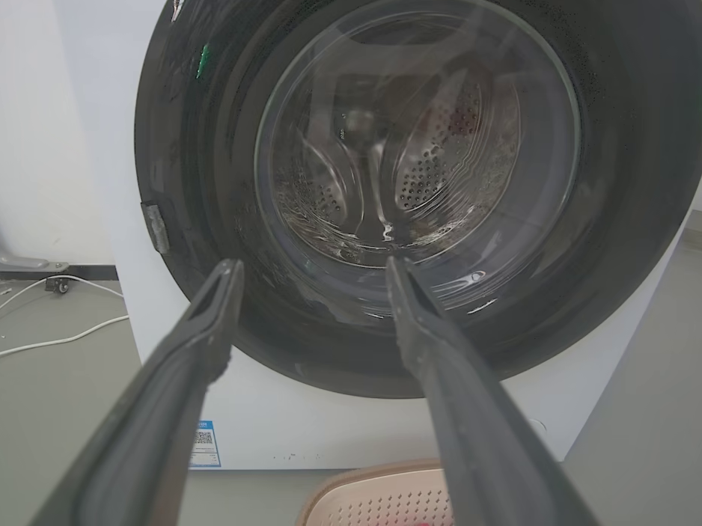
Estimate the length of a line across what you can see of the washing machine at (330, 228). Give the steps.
Physical size ≈ 54.5 cm
Edges: (108, 228), (679, 228)
Size in pixels = 679 - 108 = 571 px
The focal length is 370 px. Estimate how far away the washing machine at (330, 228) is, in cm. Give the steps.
Distance from the camera = focal length · physical size / size in pixels = 370 · 54.5 / 571 = 35.3 cm
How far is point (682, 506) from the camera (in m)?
0.523
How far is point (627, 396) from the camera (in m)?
0.712
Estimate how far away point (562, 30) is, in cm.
27.6
